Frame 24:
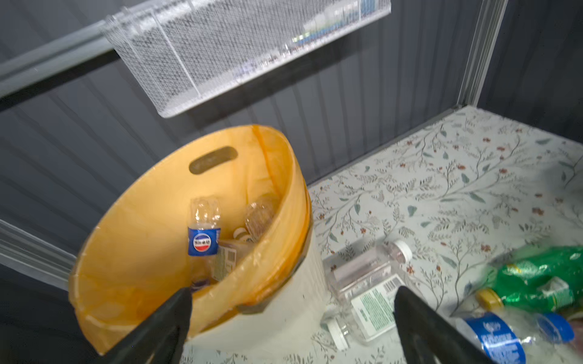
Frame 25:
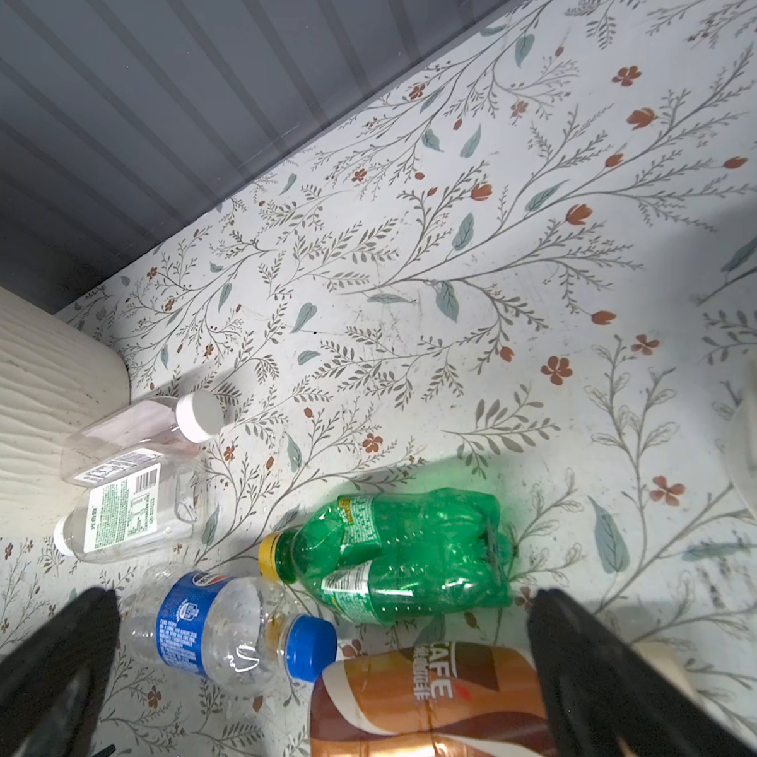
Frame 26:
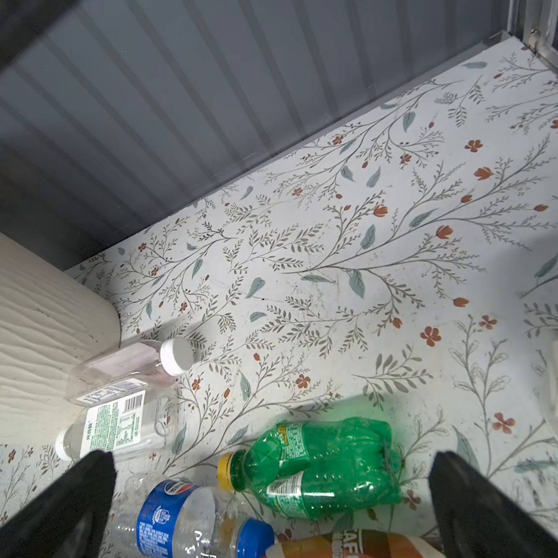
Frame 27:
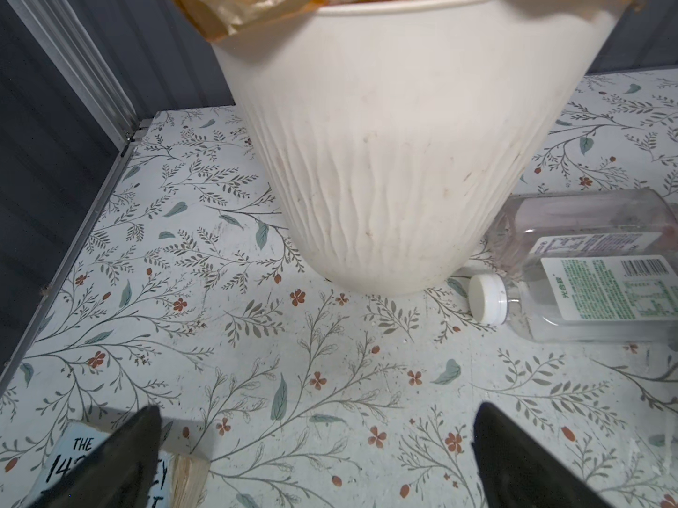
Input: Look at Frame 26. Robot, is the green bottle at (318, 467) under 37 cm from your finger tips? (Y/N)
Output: Y.
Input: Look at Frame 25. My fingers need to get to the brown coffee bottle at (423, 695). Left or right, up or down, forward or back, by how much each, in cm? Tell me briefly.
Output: 4.2 cm to the right, 11.8 cm down and 4.7 cm forward.
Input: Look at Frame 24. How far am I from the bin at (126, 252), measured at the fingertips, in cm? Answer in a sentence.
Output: That's about 28.6 cm.
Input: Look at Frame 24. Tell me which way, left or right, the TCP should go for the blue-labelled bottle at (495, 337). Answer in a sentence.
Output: That's right.
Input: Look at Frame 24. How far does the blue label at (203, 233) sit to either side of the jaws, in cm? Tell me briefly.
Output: Something like 14.3 cm to the left.
